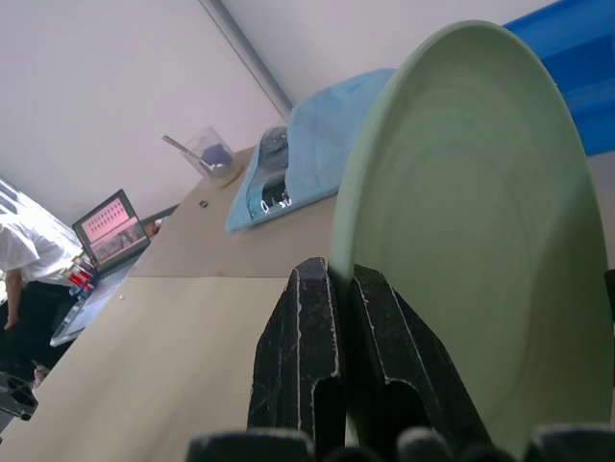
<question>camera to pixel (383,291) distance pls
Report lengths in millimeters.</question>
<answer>About 76 millimeters.</answer>
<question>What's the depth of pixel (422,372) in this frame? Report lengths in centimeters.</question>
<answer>About 6.1 centimeters.</answer>
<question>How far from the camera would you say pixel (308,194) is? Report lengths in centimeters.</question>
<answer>About 54.2 centimeters.</answer>
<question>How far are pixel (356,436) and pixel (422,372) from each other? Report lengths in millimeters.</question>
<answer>About 19 millimeters.</answer>
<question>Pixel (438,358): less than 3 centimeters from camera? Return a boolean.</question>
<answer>False</answer>
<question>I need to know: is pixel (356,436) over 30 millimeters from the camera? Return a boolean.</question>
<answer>True</answer>
